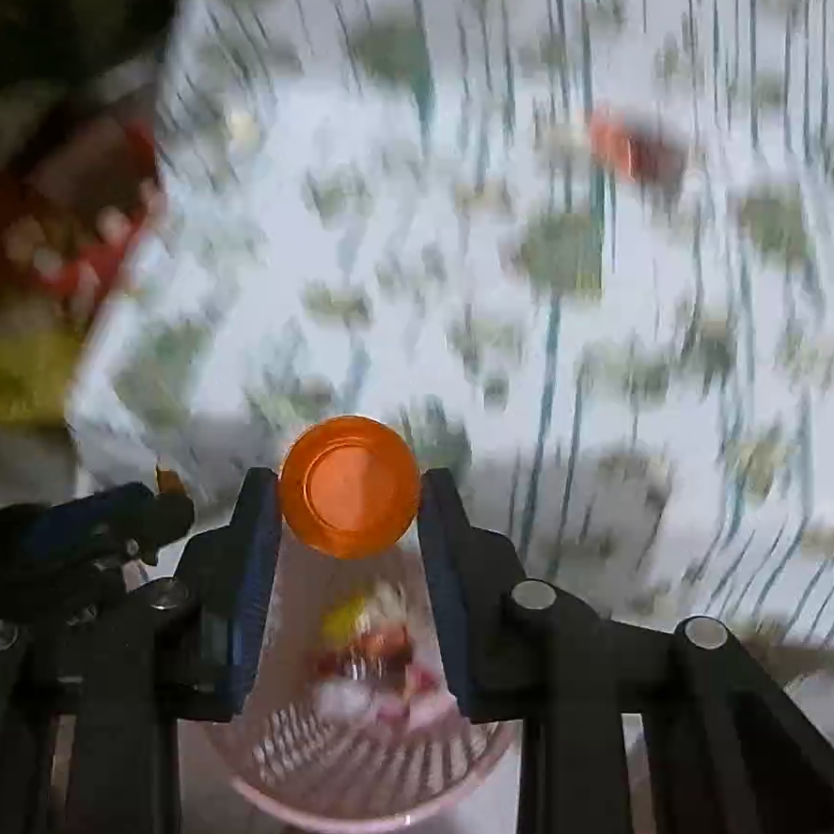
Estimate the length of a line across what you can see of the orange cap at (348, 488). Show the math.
True size ≈ 3.3 cm
Opposite edges: (348, 416), (348, 558)
Size in the image = 558 - 416 = 142 px
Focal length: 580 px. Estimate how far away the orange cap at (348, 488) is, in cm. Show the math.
Distance = focal length · true size / size in the image = 580 · 3.3 / 142 = 13.5 cm
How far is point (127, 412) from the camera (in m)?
0.345
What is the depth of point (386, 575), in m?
0.553
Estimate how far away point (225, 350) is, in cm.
34.9
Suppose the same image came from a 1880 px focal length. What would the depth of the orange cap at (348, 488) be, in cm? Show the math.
Distance = focal length · true size / size in the image = 1880 · 3.3 / 142 = 43.7 cm
